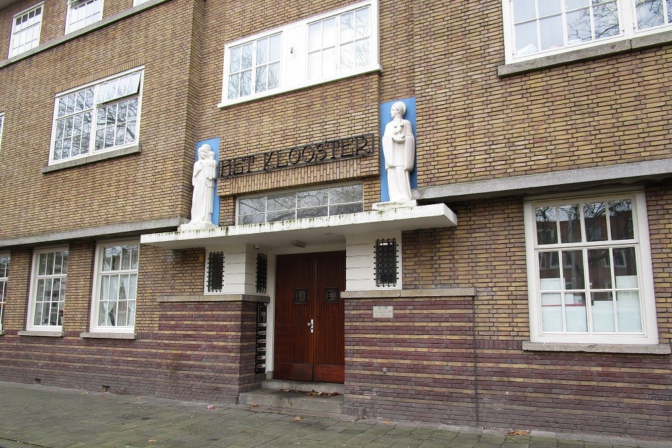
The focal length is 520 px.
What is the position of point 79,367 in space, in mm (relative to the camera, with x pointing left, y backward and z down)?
(5577, -11219, 3129)

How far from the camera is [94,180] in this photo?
1173 centimetres

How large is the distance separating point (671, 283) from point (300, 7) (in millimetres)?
7899

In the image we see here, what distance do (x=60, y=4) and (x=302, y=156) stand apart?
953 cm

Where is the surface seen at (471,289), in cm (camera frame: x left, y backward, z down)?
(-197, -752, 96)

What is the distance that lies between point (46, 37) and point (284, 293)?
10129 millimetres

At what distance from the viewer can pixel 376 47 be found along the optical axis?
905 cm

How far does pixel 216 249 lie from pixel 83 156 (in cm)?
472

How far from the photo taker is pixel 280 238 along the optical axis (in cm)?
923

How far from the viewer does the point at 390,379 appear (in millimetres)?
7906

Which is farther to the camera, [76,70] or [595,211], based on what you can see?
[76,70]

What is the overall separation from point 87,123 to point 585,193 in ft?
36.1

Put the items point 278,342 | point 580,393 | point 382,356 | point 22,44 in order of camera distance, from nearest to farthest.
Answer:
point 580,393, point 382,356, point 278,342, point 22,44

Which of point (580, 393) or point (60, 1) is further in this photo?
point (60, 1)

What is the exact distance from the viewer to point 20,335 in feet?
40.7

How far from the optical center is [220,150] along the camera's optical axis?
34.2ft

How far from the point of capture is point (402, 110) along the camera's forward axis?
8469mm

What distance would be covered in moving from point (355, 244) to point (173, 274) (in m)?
4.05

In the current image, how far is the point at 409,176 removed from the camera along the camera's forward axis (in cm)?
836

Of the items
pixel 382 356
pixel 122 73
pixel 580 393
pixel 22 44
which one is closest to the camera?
pixel 580 393

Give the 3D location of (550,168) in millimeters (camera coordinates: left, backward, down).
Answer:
(-3032, -7281, -788)

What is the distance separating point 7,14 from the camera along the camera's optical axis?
15.3m

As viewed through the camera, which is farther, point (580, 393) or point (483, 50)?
point (483, 50)
